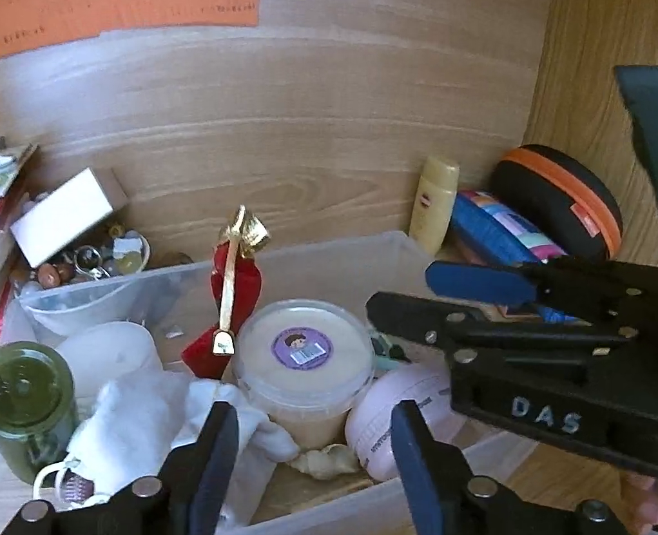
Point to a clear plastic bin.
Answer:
(252, 532)

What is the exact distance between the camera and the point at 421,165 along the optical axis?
0.396 m

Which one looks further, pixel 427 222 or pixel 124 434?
pixel 427 222

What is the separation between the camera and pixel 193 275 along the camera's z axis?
0.220 metres

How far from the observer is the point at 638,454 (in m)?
0.068

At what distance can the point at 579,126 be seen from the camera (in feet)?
1.126

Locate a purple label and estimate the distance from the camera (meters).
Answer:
[303, 356], 0.181 meters

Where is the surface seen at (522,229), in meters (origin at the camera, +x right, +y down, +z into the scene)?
(0.179, -0.039, 0.335)

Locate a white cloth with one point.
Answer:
(142, 416)

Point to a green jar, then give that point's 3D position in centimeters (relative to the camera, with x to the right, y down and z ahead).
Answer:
(22, 403), at (-10.2, 4.2, 9.7)

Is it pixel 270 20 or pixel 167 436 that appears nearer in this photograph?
pixel 167 436

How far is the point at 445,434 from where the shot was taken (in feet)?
0.570

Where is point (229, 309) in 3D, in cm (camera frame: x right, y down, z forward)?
(-3.9, 1.6, 15.0)

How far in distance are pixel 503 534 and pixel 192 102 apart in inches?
12.47

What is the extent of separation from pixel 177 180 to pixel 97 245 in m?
0.090

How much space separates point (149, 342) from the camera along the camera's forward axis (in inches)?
7.19

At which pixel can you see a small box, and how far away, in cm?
(65,212), 21.1 cm

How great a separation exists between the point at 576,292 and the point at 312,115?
0.255 metres

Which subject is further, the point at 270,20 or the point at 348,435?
the point at 270,20

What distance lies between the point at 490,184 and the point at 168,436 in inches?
15.65

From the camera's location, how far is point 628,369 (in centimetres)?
8.2

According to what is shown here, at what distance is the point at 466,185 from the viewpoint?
43.4 cm
